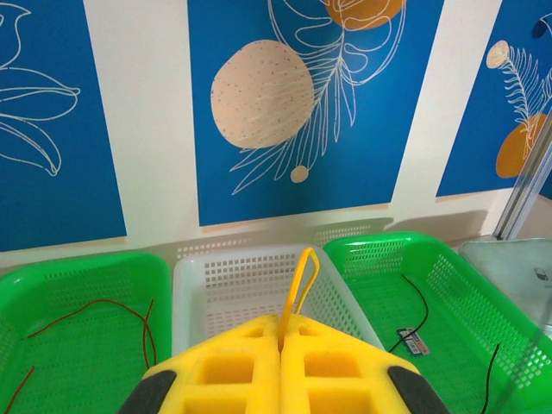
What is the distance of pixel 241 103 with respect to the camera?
533 mm

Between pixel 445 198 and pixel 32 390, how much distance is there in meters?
0.857

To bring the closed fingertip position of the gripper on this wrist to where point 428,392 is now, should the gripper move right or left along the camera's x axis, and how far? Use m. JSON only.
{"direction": "right", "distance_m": 0.024}

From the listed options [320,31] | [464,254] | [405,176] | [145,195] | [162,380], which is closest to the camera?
[162,380]

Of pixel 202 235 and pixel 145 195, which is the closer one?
pixel 145 195

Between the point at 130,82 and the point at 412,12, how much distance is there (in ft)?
1.495

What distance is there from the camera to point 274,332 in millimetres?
80

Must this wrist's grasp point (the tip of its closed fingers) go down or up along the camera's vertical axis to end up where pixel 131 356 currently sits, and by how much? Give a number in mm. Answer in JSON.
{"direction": "down", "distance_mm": 196}

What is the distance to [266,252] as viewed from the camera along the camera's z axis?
23.98 inches

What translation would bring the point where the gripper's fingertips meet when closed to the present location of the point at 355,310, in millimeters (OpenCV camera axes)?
(116, 118, 407)

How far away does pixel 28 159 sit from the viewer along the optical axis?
0.473 metres

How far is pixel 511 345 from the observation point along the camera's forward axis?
0.521 metres

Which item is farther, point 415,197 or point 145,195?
point 415,197

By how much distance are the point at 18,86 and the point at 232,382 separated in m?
0.515

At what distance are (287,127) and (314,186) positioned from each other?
0.138m

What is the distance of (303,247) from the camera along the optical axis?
625 millimetres

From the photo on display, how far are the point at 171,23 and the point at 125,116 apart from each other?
144 mm

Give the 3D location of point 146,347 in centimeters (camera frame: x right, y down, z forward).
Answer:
(-20.6, 22.2, 53.2)

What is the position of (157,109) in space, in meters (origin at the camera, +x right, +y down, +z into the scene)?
(-0.175, -0.142, 0.497)

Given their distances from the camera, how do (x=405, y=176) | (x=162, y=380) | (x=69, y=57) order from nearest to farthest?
1. (x=162, y=380)
2. (x=69, y=57)
3. (x=405, y=176)

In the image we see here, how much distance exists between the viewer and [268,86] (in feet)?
1.752

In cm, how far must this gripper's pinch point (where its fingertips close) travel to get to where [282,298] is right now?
56.1

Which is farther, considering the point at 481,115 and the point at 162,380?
the point at 481,115

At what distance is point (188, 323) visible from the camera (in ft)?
1.594

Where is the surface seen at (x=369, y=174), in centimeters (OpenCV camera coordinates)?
(18.9, -6.5, 69.1)

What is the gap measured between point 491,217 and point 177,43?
0.873 meters

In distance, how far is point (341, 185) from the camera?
68.0cm
